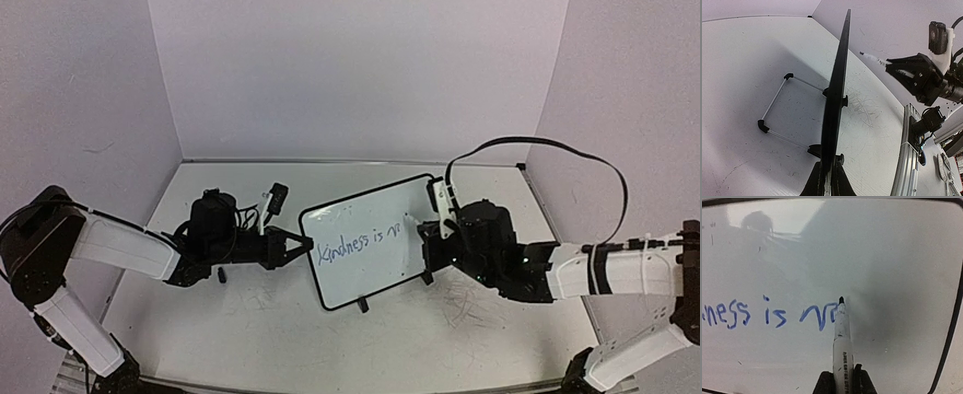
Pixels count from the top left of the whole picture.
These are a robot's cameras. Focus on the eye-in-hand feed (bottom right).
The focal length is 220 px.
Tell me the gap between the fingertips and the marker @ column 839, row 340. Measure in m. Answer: Around 0.020 m, I'd say.
